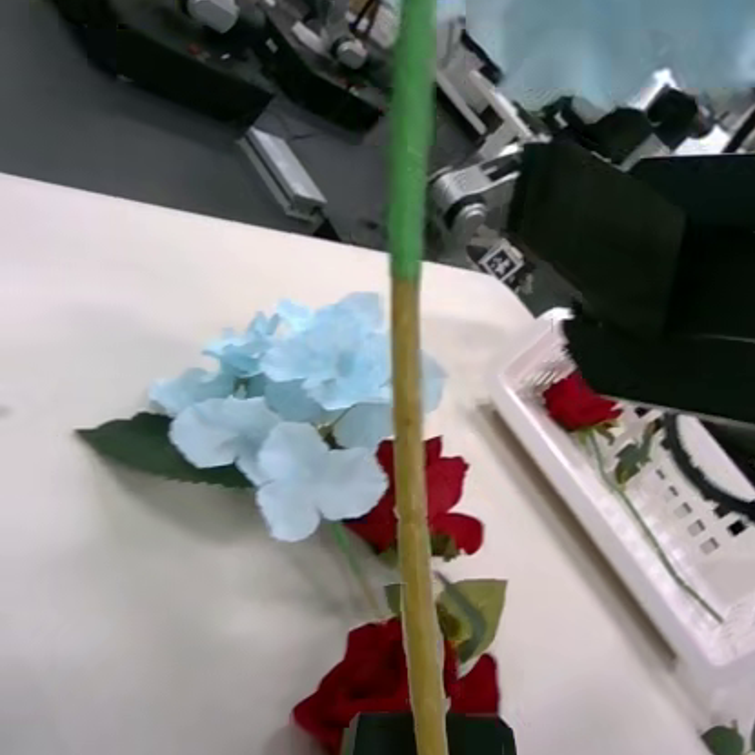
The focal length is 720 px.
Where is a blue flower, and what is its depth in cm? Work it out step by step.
Position in the image: (299, 477)
Edge pixels: (257, 495), (367, 451)
Size in pixels = √((367 − 257)² + (495 − 451)²) = 118 px
Actual size ≈ 5.6 cm
Depth = focal length × actual size / size in pixels = 720 × 5.6 / 118 = 34.2 cm
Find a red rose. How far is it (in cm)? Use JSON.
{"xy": [373, 666], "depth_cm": 32.3}
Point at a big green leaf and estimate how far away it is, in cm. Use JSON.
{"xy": [144, 441], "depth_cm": 37.7}
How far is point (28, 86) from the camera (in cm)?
198.6
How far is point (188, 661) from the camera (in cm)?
31.1
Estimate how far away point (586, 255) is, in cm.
14.7
